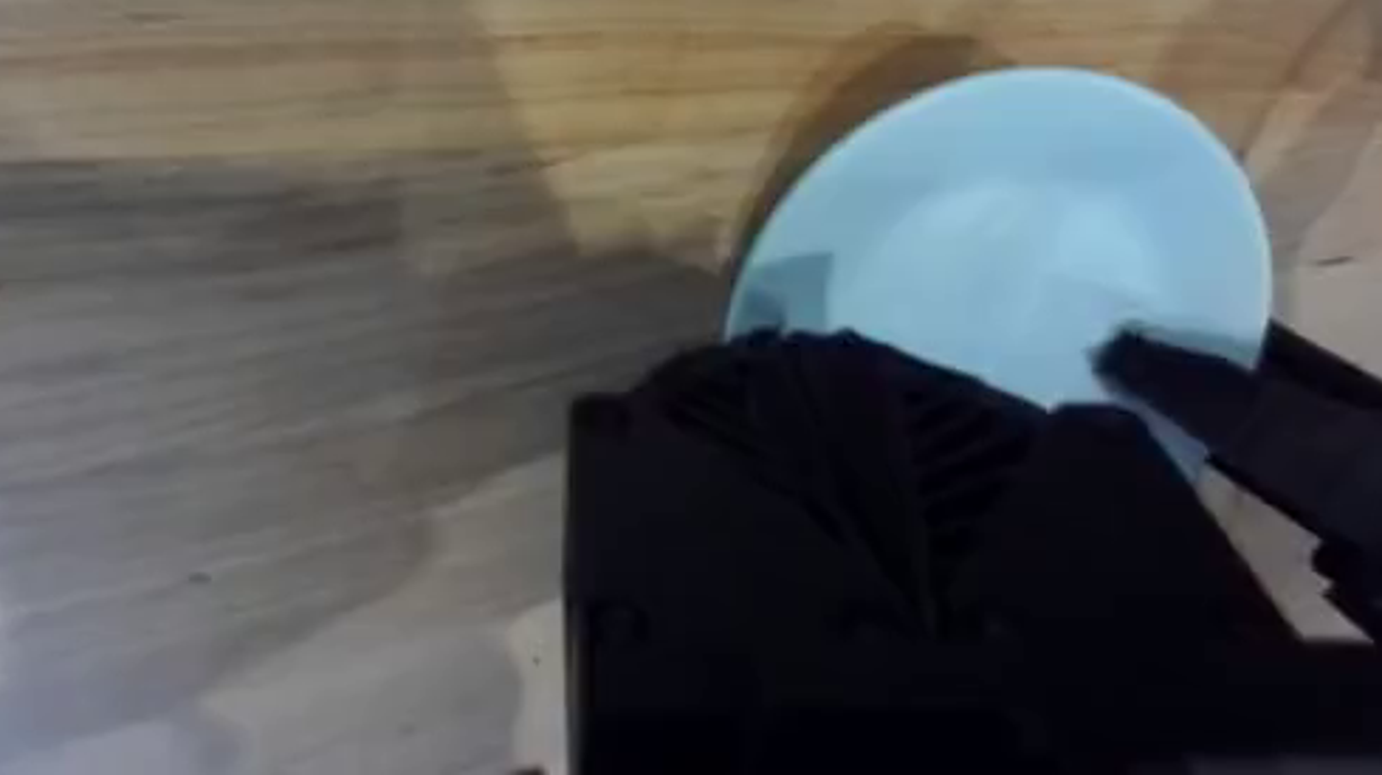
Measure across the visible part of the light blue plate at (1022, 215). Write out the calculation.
Actual span ≈ 10.1 cm
Edge pixels: (802, 178), (1269, 283)
Span in pixels = √((1269 - 802)² + (283 - 178)²) = 479 px
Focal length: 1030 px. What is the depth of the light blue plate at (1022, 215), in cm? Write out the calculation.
Distance from the camera = focal length × actual span / span in pixels = 1030 × 10.1 / 479 = 21.7 cm
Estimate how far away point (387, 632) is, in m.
0.185
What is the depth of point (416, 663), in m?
0.191
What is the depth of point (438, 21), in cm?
15.5
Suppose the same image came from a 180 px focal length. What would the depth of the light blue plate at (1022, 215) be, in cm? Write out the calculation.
Distance from the camera = focal length × actual span / span in pixels = 180 × 10.1 / 479 = 3.8 cm
